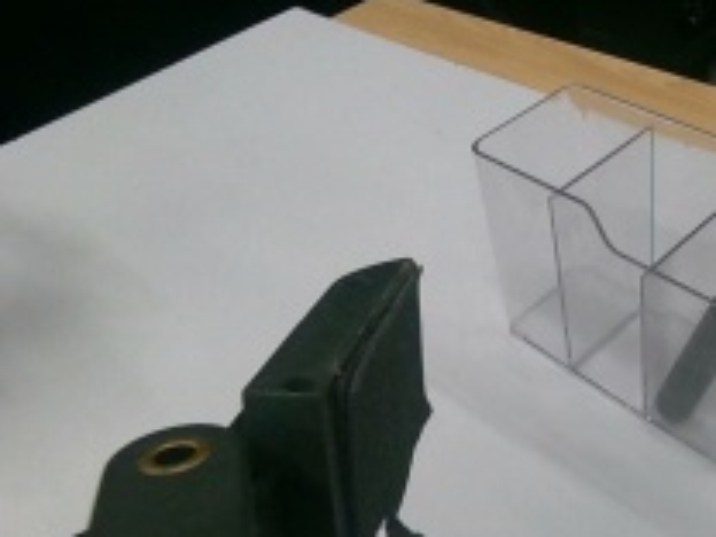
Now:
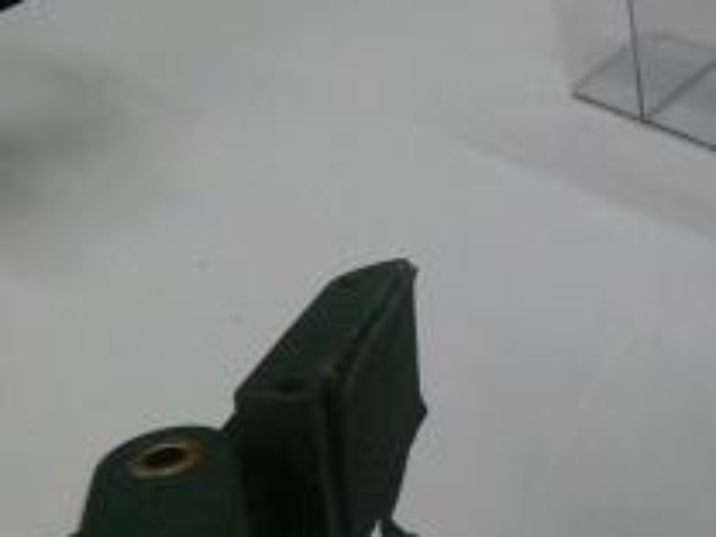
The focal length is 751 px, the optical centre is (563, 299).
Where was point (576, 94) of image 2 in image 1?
[514, 330]
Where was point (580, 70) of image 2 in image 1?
[518, 304]
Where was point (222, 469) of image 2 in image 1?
on the gripper
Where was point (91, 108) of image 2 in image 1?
[61, 288]
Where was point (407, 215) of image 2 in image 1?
hidden
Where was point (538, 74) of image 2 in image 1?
[483, 300]
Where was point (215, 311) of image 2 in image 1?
out of view
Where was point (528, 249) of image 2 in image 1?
[461, 501]
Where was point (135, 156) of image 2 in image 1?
[103, 352]
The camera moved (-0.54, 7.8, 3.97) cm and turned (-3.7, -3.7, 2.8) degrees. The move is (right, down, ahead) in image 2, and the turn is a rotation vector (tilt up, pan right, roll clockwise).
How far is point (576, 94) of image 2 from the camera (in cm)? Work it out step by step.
Same point in image 1: (514, 330)
Lens distortion: small
Corrected for the turn = (514, 330) rotated by (3.7, 3.7, -2.8) degrees = (563, 283)
Disparity in y = 283 − 94 = 189 px
Pixels from centre = 283 − 299 = -16 px
Depth = (focal length × move down − pixels from centre × move ahead) ÷ disparity = (751 × 7.8 − (-16) × 3.97) ÷ 189 = (5857.8 − (-63.52)) ÷ 189 = 5921.32 ÷ 189 = 31.3 cm
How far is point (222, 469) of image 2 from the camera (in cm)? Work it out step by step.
Same point in image 1: it moves with the camera, so can't triangulate
Depth by eye ≈ 6.7 cm
